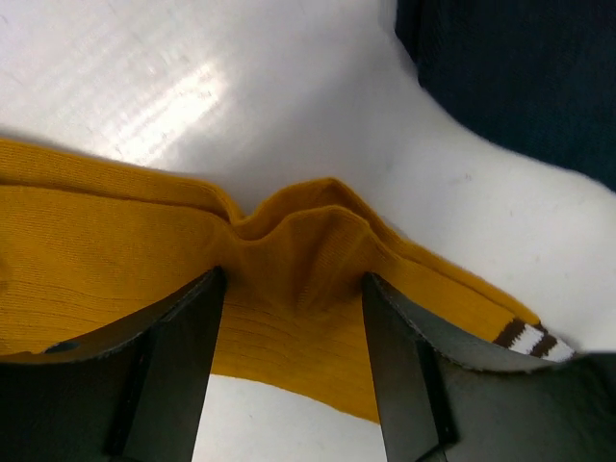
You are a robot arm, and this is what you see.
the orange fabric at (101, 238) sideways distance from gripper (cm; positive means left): +7.8
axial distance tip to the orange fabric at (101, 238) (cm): 1.3
